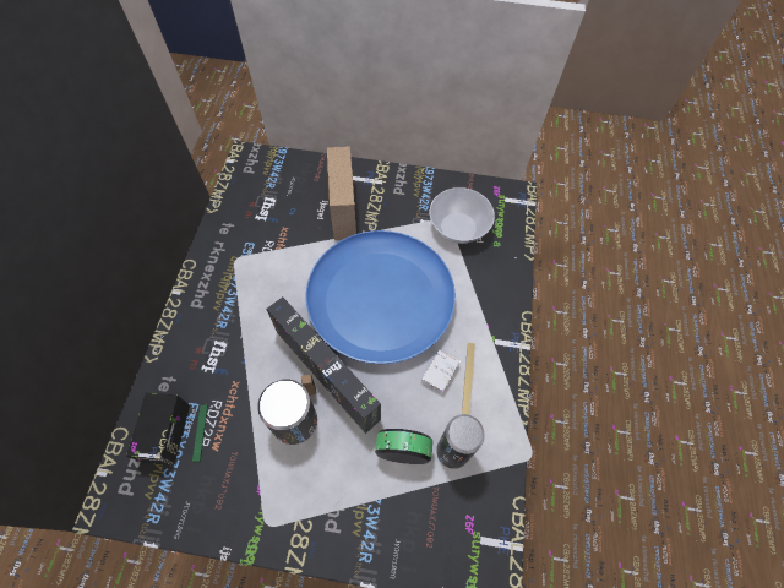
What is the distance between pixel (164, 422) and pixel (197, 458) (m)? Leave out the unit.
0.080
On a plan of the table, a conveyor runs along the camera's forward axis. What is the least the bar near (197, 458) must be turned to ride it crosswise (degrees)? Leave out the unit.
88
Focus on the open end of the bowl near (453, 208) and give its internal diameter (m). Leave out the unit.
0.120
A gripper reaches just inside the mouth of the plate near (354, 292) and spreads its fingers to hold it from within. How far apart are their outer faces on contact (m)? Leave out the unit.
0.259
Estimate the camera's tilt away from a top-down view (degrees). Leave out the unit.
28
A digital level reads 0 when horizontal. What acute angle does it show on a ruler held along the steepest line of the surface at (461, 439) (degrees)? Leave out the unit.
0
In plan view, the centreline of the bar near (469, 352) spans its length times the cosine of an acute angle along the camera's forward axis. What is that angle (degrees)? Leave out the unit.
6
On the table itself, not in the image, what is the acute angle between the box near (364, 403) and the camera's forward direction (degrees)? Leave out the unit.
45
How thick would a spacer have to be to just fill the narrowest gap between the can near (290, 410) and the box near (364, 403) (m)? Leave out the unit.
0.035
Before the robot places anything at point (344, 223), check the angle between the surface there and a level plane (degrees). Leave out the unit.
90
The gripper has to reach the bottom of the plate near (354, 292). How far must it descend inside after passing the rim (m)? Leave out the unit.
0.028
